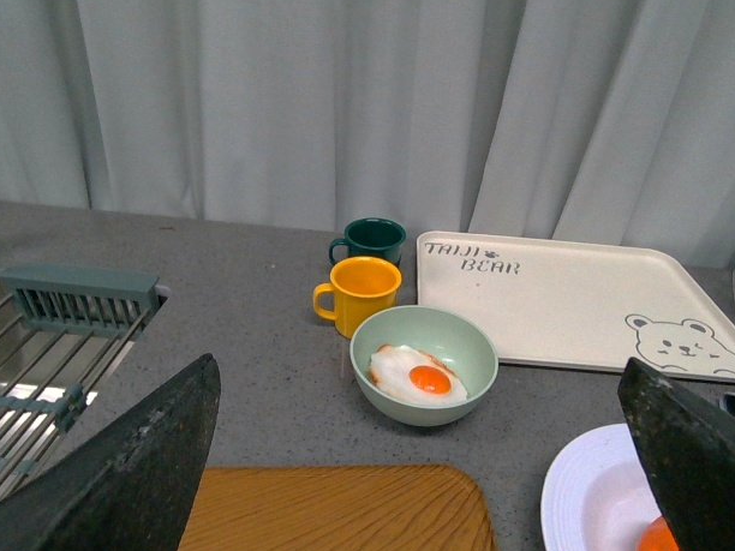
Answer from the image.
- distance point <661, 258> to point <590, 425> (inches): 15.0
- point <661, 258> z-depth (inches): 27.8
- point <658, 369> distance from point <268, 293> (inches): 18.2
